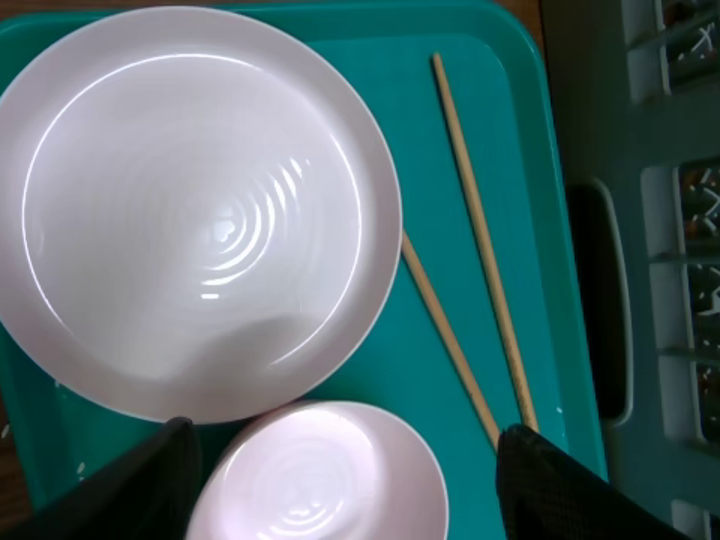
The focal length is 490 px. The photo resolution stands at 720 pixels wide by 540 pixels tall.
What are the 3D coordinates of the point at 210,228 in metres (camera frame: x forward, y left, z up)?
(0.235, 0.072, 0.020)

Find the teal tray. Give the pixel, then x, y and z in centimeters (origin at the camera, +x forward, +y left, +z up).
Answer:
(528,195), at (30.4, -10.5, 4.6)

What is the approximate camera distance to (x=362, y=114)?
244 mm

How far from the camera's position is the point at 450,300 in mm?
286

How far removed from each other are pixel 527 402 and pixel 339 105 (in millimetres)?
208

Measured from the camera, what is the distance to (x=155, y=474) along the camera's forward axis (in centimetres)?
7.4

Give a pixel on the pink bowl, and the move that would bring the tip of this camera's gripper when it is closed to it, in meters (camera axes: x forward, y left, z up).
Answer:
(318, 480), offset (0.158, 0.019, -0.076)

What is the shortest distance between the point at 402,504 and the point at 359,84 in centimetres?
22.3

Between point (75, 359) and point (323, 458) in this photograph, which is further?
point (323, 458)

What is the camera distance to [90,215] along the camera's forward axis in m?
0.215

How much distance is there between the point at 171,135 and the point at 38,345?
109 mm

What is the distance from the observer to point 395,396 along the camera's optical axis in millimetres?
274

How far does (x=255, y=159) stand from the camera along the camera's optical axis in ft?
0.792

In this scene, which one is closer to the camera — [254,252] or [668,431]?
[254,252]

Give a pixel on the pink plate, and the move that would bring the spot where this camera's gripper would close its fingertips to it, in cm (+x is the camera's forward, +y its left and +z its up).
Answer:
(183, 210), offset (13.5, 8.1, 6.2)

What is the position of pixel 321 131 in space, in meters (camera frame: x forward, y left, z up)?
(0.249, 0.020, 0.071)

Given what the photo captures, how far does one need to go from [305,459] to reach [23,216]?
0.173 metres

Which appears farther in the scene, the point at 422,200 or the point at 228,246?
the point at 422,200

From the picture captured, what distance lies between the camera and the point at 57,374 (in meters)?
0.199

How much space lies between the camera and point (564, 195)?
0.299 metres
